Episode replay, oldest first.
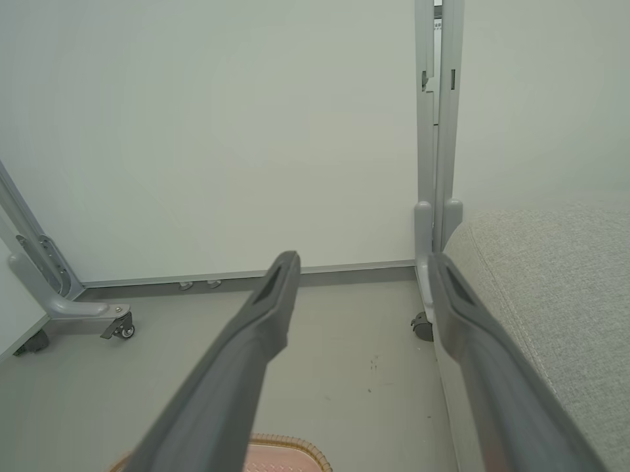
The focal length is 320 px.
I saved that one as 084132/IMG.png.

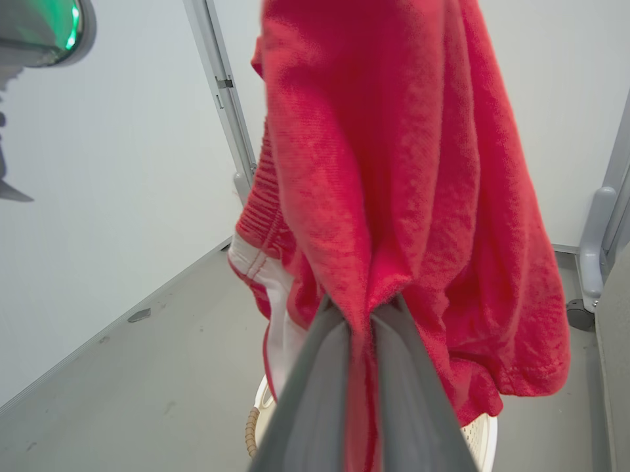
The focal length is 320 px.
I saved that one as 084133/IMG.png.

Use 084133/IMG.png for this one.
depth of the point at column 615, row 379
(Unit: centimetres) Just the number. 36.4
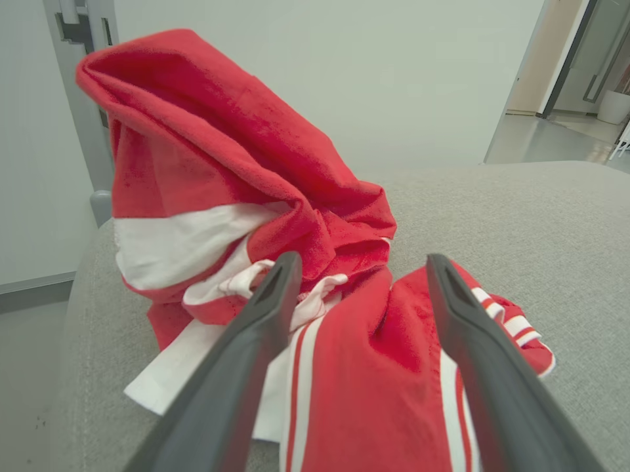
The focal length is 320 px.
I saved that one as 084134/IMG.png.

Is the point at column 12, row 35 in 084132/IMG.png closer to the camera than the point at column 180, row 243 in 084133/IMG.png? Yes
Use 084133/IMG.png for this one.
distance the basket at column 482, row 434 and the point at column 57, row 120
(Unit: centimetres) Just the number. 85.5
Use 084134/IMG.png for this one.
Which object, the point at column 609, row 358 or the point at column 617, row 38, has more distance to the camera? point at column 617, row 38
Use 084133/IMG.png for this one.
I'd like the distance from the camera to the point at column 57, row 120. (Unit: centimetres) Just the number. 63.2
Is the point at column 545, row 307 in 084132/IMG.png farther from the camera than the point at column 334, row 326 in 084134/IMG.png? Yes
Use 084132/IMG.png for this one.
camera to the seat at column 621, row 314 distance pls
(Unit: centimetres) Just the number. 22.5
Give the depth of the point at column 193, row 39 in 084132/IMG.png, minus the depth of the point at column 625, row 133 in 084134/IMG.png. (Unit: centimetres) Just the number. -186.1
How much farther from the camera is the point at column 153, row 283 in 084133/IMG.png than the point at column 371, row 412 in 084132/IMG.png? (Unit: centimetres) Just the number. 29.2
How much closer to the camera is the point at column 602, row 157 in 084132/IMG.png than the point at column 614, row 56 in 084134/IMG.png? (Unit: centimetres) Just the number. 254.9
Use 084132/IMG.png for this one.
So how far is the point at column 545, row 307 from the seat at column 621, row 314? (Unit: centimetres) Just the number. 5.5
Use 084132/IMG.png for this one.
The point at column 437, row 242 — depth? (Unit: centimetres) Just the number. 75.0
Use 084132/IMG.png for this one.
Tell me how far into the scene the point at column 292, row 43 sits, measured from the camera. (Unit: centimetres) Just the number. 59.3
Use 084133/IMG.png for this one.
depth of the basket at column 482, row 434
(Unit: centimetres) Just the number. 35.0
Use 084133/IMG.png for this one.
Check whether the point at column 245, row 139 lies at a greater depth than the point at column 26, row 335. Yes
